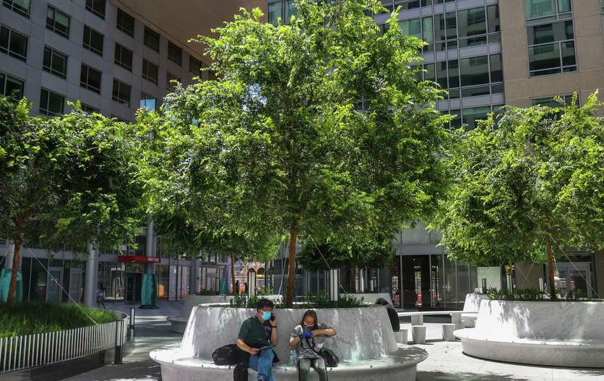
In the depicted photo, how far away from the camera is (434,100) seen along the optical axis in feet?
42.3

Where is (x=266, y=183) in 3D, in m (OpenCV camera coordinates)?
(-0.63, -0.12, 10.95)

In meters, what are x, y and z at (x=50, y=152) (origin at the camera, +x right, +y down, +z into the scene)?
(-5.55, -0.83, 13.50)

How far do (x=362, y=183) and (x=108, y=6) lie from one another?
39.0 meters

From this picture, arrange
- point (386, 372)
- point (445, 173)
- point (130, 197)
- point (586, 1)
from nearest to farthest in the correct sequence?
point (386, 372) < point (445, 173) < point (130, 197) < point (586, 1)

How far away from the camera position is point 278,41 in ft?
38.0

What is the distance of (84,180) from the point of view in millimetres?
14045

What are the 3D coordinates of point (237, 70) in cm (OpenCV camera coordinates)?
(-123, -229, 1163)

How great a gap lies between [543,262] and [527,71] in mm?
10580

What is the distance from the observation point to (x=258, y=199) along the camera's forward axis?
1126 cm

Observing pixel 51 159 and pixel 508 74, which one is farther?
pixel 508 74

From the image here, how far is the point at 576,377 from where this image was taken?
12.6m

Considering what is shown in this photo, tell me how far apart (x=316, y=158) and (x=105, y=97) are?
119ft

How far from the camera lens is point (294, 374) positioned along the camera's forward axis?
32.8 feet

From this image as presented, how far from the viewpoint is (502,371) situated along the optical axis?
13.5 metres

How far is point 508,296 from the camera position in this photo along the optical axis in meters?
16.7

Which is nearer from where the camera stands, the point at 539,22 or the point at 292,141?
the point at 292,141

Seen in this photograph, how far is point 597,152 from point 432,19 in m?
24.5

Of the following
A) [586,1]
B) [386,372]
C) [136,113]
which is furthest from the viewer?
[586,1]

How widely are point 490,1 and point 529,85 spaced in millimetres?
5820

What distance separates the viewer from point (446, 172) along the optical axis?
41.0 ft

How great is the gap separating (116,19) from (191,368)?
40683 mm

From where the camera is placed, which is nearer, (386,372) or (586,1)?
(386,372)
